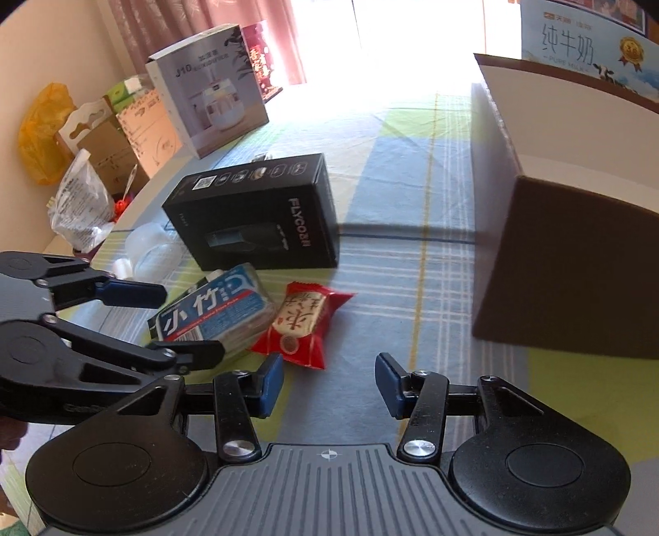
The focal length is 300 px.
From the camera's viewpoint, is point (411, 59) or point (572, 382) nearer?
point (572, 382)

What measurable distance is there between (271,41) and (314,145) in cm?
118.9

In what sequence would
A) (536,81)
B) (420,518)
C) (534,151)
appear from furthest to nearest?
(534,151), (536,81), (420,518)

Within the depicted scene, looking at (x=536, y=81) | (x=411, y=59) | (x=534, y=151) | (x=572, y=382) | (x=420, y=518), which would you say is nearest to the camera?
(x=420, y=518)

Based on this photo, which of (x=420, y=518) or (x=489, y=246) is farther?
(x=489, y=246)

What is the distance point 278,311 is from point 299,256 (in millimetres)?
56

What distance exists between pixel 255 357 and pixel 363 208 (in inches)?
6.22

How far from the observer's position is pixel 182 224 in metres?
0.221

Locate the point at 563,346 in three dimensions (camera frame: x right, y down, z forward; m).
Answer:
(0.149, 0.038, 0.149)

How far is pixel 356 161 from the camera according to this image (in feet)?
1.049

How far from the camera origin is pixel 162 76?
0.298m

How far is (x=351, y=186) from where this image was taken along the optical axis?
0.292 metres

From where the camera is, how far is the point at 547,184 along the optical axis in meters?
0.082

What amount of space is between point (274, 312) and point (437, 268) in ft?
0.394

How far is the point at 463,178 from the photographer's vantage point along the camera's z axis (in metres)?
0.270

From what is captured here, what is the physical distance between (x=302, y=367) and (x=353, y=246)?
0.351ft

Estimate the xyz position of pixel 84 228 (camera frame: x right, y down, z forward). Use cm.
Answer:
(-82.5, -19.7, 79.8)

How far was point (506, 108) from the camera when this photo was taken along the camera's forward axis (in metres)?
0.241

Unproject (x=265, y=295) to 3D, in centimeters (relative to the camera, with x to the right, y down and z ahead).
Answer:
(-4.0, 0.6, 19.7)

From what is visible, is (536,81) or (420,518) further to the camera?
(536,81)

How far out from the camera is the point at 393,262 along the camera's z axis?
8.95 inches

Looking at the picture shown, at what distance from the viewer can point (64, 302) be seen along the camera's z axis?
0.136 m

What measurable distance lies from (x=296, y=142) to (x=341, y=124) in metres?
0.070
